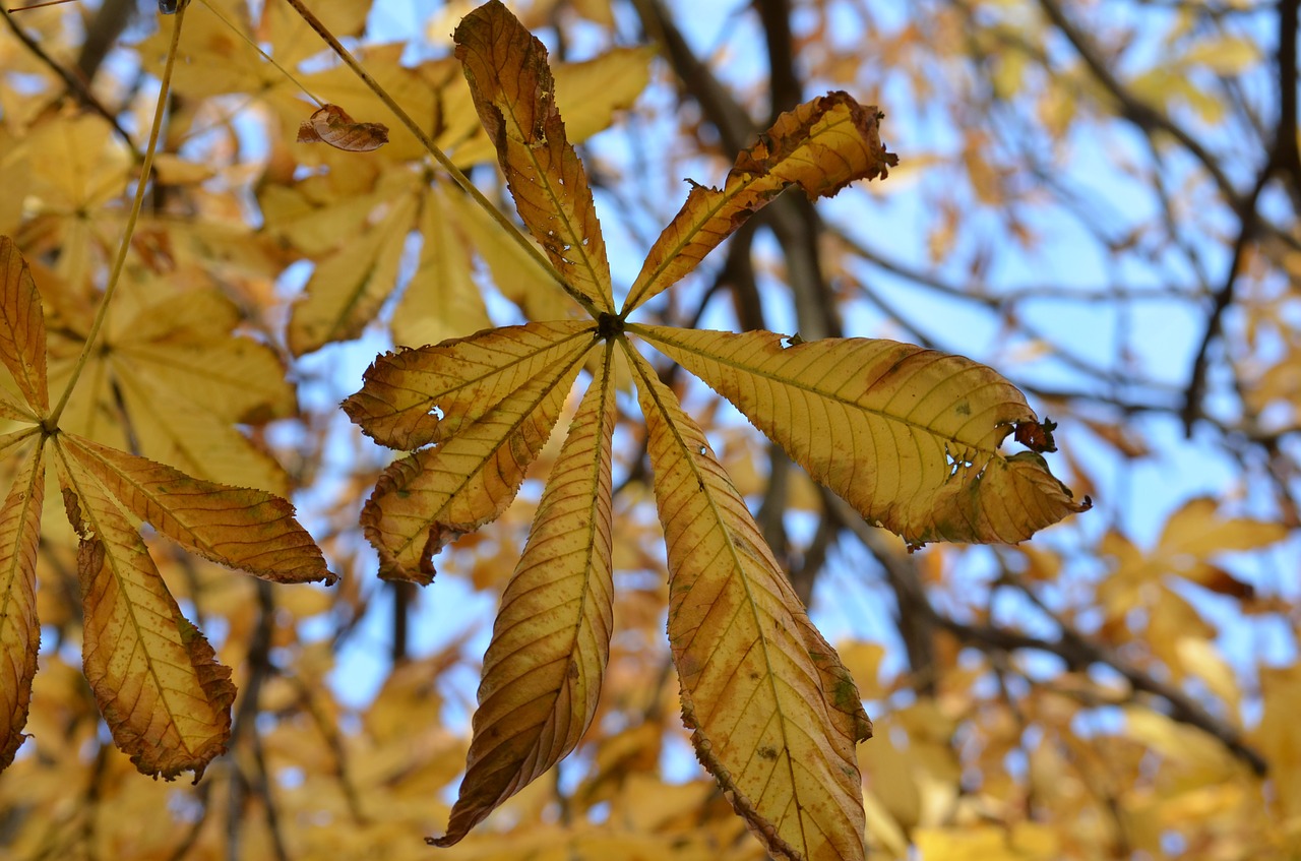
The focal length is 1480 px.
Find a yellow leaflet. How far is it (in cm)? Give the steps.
Location: (551, 624)
Edges: (453, 843), (609, 348)
Size in pixels = √((609 - 453)² + (843 - 348)²) = 519 px
Real size ≈ 14.0 cm
Depth = focal length · real size / size in pixels = 1480 · 14.0 / 519 = 39.9 cm
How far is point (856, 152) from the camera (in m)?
0.42
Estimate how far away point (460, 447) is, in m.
0.43
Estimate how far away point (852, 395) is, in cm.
42.5
